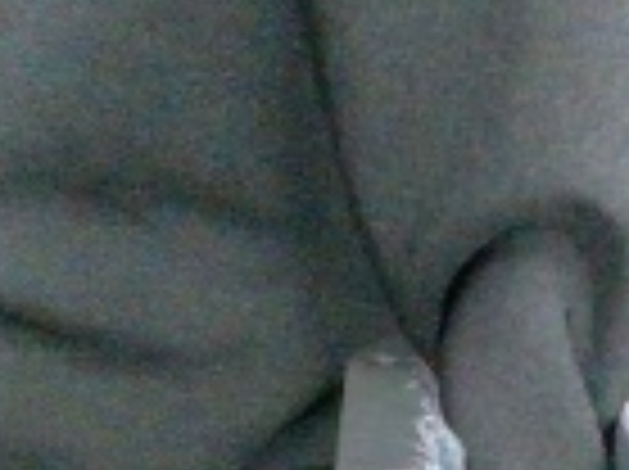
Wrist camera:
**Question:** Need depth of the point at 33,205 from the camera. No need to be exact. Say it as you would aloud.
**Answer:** Eleven centimetres.

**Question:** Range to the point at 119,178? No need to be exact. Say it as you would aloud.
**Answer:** Eleven centimetres.

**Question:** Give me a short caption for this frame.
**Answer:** A blurry, grainy close-up of creased grey material with pale finger-like shapes at the bottom edge.

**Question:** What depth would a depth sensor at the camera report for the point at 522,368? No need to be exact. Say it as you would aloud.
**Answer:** Nine centimetres.

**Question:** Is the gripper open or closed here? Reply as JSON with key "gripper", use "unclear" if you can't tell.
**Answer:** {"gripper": "unclear"}

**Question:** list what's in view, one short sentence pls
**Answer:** Folded grey material that looks like cloth, a flat pale tip with a shiny whitish edge, and a rounded grey finger-like shape beside it.

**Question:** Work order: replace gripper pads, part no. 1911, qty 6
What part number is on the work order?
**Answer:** Part no. 1911

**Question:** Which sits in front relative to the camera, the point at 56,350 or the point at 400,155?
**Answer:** The point at 400,155.

